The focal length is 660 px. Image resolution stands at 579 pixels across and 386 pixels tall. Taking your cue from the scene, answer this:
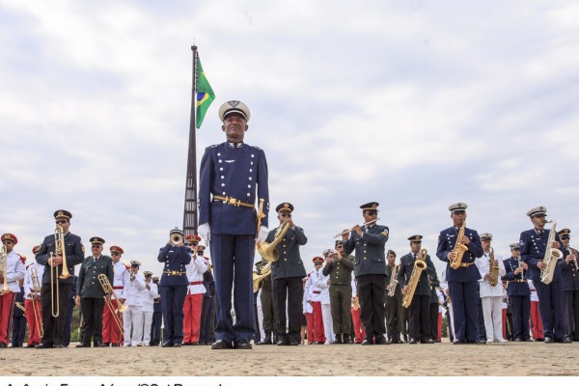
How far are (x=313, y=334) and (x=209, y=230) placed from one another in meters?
12.1

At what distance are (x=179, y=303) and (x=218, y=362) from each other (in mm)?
7799

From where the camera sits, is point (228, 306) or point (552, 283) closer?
point (228, 306)

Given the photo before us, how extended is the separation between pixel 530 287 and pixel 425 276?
4.23 m

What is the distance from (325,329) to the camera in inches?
672

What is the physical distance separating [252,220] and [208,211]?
500mm

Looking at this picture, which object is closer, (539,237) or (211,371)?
(211,371)

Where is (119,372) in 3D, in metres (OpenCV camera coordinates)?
(-1.05, 1.10, 4.04)

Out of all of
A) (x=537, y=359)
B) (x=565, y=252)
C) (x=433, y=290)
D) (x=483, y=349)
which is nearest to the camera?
(x=537, y=359)

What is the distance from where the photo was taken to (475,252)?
1050 cm

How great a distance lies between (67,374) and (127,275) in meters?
13.7

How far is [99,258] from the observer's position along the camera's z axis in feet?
47.9

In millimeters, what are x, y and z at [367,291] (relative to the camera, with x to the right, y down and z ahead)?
(1309, 1666, 11086)

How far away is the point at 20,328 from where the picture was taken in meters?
15.8

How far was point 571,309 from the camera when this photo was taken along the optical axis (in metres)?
12.8

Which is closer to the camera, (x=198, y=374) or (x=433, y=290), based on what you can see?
(x=198, y=374)

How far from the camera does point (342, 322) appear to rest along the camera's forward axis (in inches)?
590

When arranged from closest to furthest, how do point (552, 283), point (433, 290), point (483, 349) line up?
point (483, 349)
point (552, 283)
point (433, 290)

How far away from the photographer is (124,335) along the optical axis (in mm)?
18000

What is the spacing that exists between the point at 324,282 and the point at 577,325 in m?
6.81

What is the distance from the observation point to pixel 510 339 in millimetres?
17922

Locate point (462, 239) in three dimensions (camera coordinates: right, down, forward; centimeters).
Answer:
(276, 75, 1048)

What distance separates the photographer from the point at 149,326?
720 inches
